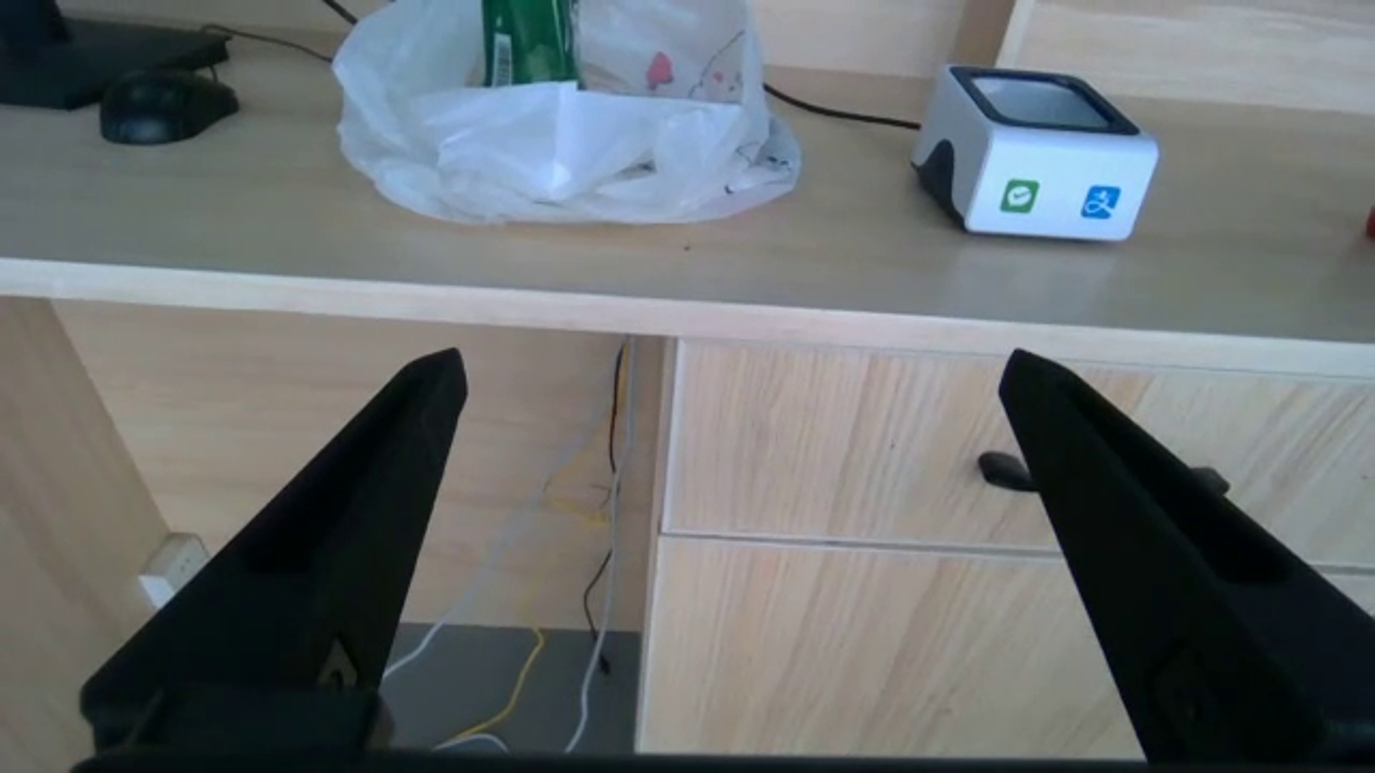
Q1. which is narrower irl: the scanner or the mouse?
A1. the mouse

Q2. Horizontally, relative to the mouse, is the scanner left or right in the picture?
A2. right

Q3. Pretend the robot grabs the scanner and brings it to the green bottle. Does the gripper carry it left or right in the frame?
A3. left

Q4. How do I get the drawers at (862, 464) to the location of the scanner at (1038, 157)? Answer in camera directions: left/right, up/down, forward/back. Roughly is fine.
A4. 90 millimeters right, 158 millimeters up and 5 millimeters back

